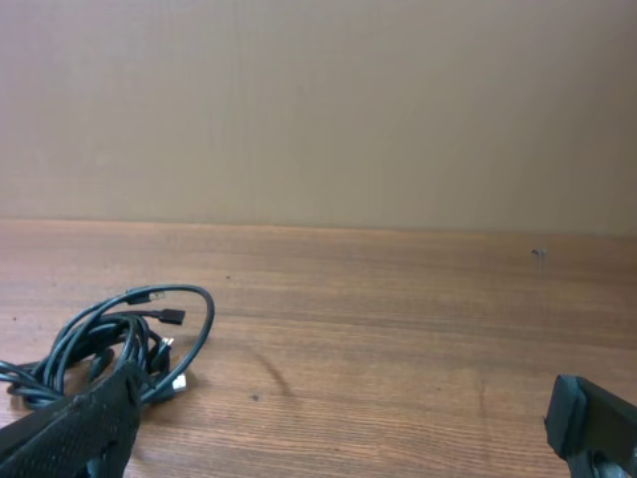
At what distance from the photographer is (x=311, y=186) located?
0.626m

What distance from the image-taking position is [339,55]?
544 millimetres

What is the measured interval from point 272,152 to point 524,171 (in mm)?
348

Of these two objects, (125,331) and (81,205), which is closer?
(125,331)

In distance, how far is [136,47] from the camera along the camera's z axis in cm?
58.8

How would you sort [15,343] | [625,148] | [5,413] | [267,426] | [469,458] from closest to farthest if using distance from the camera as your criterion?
[469,458] < [267,426] < [5,413] < [15,343] < [625,148]

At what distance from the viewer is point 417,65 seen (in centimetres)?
53.0

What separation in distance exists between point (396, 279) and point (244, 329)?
0.594 feet

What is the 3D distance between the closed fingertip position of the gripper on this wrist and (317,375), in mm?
280

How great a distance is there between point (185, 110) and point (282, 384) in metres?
0.422

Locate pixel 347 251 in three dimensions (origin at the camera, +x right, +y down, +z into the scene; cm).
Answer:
(3.9, 1.7, 56.8)

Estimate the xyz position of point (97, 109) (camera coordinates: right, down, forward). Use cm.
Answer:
(-31.4, -18.5, 63.7)

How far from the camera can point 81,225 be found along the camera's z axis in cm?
69.7

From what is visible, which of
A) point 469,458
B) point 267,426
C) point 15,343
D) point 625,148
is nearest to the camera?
point 469,458

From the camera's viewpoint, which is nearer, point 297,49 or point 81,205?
point 297,49

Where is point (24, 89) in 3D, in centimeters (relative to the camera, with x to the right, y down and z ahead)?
(-41.8, -21.3, 64.3)

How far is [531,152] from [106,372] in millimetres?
541

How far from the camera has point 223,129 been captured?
614 mm

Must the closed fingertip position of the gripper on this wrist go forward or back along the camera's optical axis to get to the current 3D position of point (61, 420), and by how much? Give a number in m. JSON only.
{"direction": "back", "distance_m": 0.022}

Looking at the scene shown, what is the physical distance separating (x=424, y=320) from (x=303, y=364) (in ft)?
0.425

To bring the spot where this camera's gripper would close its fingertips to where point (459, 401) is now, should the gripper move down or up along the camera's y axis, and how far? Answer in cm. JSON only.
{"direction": "down", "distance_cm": 9.2}

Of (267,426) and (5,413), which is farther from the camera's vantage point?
(5,413)

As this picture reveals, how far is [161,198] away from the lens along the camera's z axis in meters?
0.679

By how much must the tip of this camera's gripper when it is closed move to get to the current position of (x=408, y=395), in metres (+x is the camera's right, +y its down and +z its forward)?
(0.064, 0.089, 0.241)

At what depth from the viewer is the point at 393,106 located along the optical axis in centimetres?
55.7

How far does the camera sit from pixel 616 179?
1.771 feet

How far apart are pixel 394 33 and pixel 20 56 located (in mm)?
515
